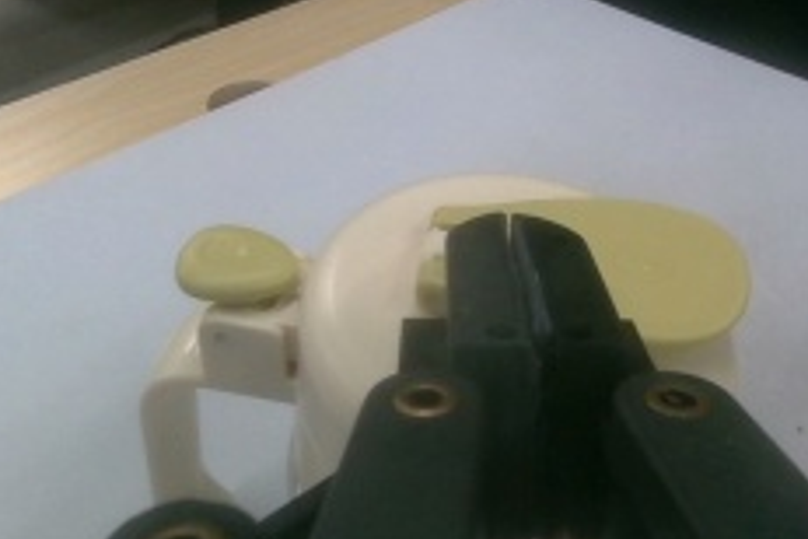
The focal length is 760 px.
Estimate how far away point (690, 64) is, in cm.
47.4
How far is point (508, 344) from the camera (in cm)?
7.7
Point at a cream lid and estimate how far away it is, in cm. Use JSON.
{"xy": [369, 260], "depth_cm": 13.5}
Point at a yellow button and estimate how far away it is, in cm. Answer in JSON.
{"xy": [239, 267], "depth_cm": 13.6}
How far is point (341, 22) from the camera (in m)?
0.52
